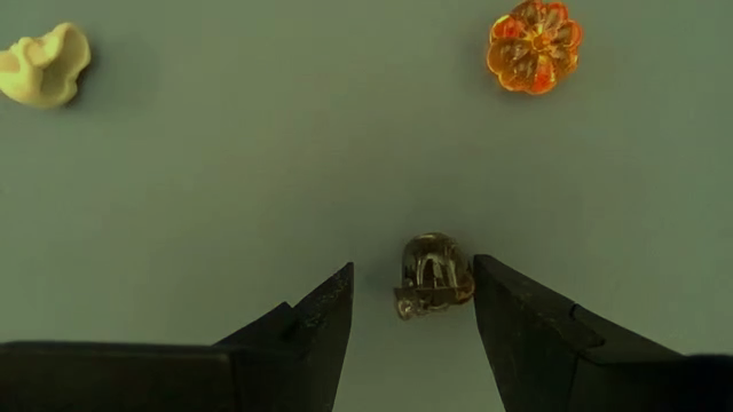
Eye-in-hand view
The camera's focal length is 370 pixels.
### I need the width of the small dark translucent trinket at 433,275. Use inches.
The width of the small dark translucent trinket at 433,275 is 0.8 inches.

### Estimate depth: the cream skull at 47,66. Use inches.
The cream skull at 47,66 lies at roughly 3.8 inches from the camera.

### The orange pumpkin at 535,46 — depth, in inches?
In camera coordinates, the orange pumpkin at 535,46 has a depth of 3.7 inches.

